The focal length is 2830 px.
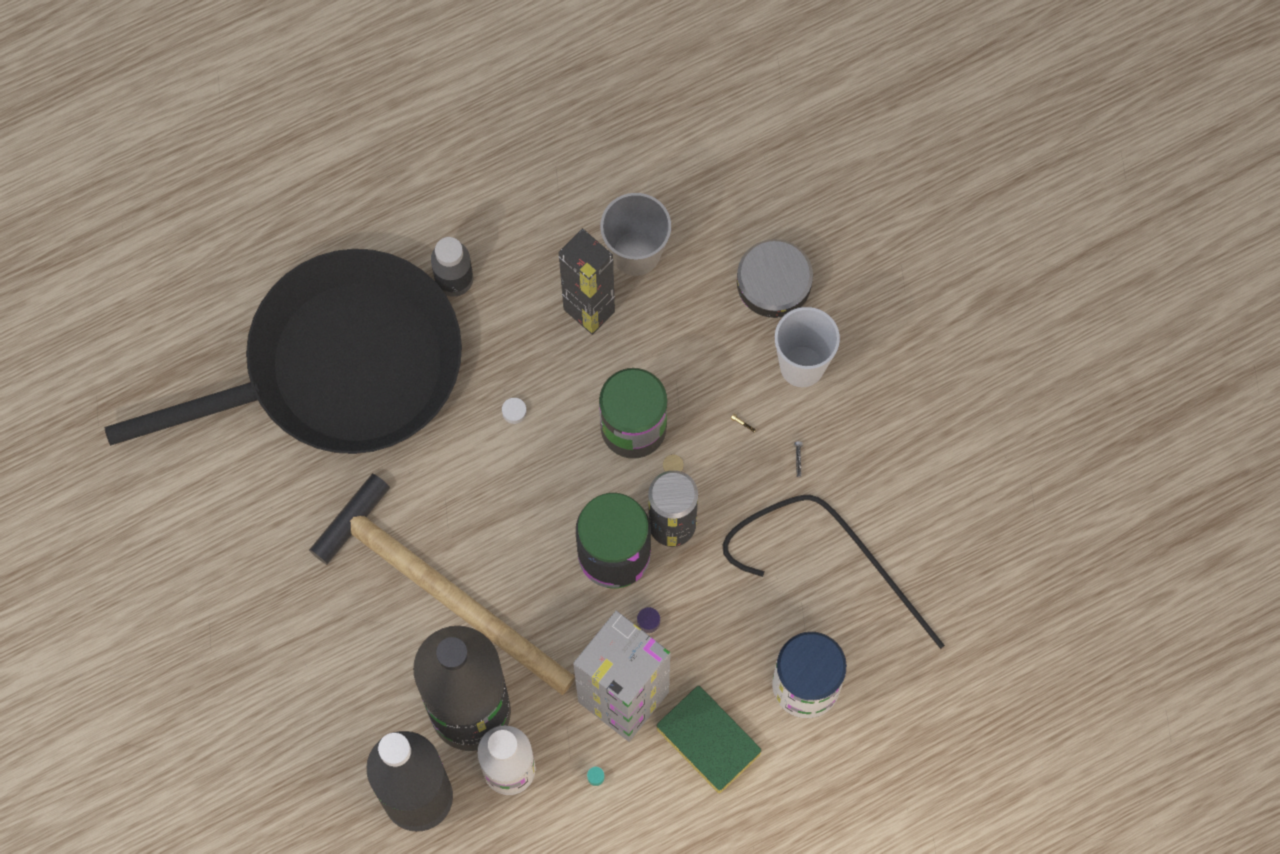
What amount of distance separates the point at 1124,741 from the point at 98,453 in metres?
1.17

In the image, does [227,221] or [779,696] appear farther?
[227,221]

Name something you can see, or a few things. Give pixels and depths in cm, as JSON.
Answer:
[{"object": "can", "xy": [774, 278], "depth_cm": 318.2}]

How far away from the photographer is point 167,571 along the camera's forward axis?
3124 millimetres

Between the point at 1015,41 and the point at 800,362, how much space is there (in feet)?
1.54

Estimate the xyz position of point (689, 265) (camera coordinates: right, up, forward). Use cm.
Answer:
(5.6, 18.4, 322.4)

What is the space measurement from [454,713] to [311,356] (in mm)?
529

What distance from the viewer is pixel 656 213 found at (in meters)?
3.17

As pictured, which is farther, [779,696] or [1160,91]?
[1160,91]

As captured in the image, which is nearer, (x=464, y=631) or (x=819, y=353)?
(x=464, y=631)

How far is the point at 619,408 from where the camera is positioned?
3.06 metres

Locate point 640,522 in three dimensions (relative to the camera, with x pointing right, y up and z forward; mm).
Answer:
(1, -101, 3009)

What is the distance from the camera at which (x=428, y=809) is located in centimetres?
293.3

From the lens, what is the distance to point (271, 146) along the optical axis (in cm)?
326.6

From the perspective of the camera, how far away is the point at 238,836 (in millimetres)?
3042

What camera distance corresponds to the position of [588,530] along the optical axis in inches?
118.36

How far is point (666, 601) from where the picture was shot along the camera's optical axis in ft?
10.21

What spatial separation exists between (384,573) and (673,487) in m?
0.35
